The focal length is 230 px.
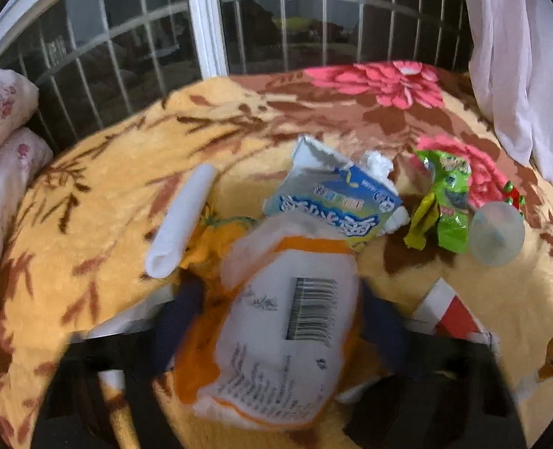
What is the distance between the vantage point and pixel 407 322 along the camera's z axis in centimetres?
7.4

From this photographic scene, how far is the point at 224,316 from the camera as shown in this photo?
0.10 metres

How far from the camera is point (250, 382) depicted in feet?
0.28

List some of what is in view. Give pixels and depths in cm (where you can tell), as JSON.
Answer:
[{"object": "red-and-white box", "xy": [455, 313], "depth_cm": 11.0}, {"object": "yellow floral blanket", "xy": [100, 210], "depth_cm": 22.1}, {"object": "orange-and-white snack bag", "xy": [281, 339], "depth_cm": 9.0}, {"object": "clear cup", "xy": [497, 237]}, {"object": "green wrapper", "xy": [446, 203], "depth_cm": 15.4}, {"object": "blue-and-white packet", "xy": [338, 203], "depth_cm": 13.8}]

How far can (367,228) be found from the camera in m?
0.16

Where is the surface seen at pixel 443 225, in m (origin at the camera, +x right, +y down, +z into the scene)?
(0.134, 0.001, 0.152)

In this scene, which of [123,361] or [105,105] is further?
[105,105]

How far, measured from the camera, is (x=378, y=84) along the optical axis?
0.40 meters

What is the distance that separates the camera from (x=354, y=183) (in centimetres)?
13.0

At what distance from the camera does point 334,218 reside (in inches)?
5.70

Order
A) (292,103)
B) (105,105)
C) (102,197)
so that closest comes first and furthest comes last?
(102,197) → (292,103) → (105,105)

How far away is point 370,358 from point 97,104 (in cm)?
75.8

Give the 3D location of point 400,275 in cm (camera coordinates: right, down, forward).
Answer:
(10.2, 4.3, 16.9)

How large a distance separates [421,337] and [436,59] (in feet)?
3.02

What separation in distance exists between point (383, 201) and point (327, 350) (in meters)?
0.10

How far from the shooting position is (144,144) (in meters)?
0.30

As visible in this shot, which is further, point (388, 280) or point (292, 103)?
point (292, 103)

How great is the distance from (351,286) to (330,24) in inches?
25.83
